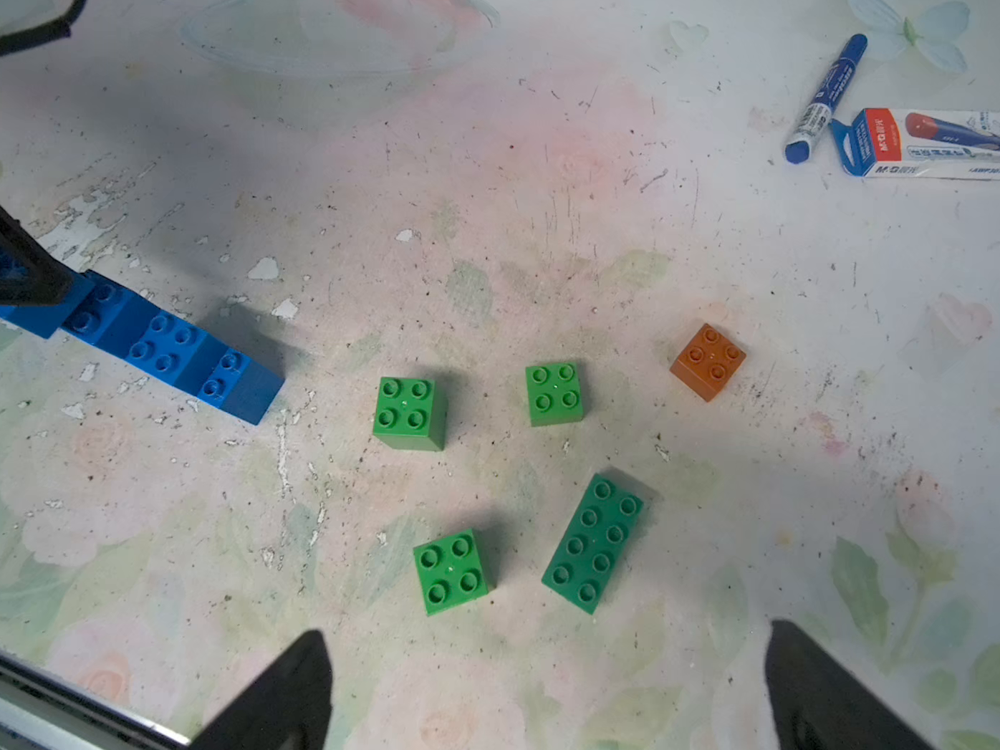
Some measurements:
<question>To slip past the orange brick @ 708,361 without contact, should the gripper travel along the left or right part of the frame?</question>
<answer>left</answer>
<question>For the orange brick @ 708,361 to stay on its side of the gripper but get farther away, must it move left or right in the camera's view?</question>
<answer>right</answer>
